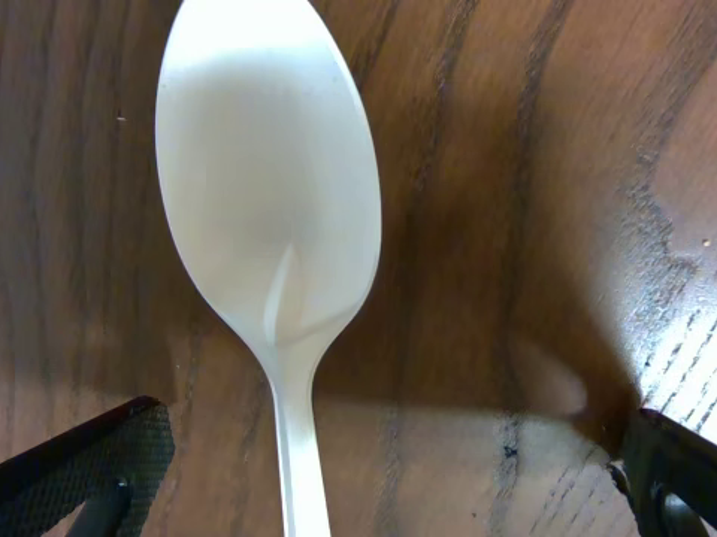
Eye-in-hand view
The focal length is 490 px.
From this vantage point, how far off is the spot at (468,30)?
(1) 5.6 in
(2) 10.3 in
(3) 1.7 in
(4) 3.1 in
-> 4
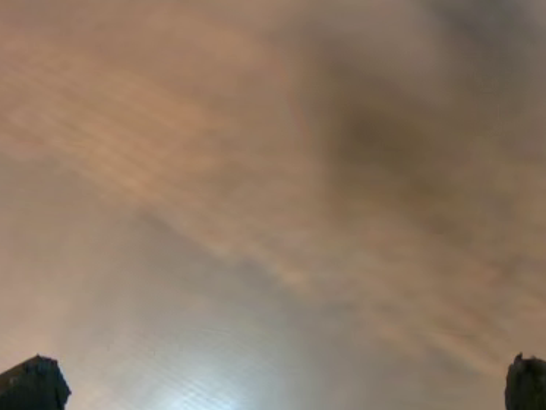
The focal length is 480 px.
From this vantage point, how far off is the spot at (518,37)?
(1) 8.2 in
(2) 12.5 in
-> 2
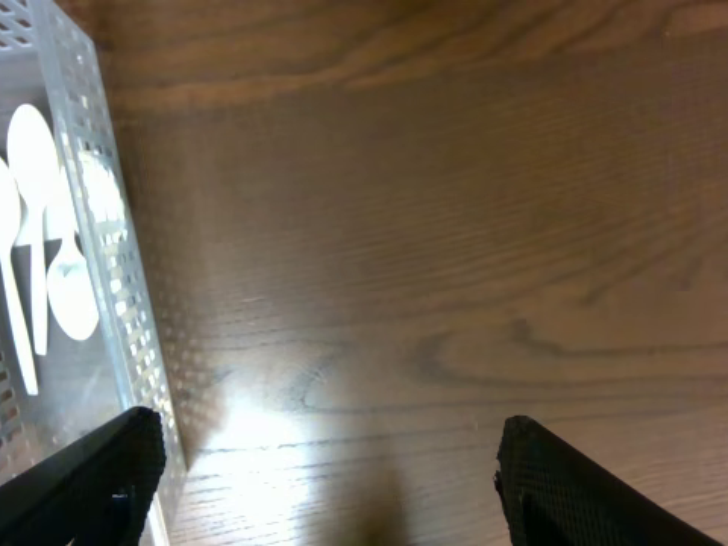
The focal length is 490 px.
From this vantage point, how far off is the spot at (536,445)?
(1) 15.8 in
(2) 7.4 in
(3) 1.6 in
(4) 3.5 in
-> 4
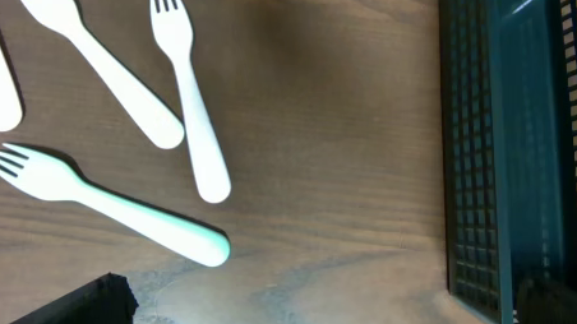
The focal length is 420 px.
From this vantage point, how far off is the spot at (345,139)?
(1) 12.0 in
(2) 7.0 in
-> 1
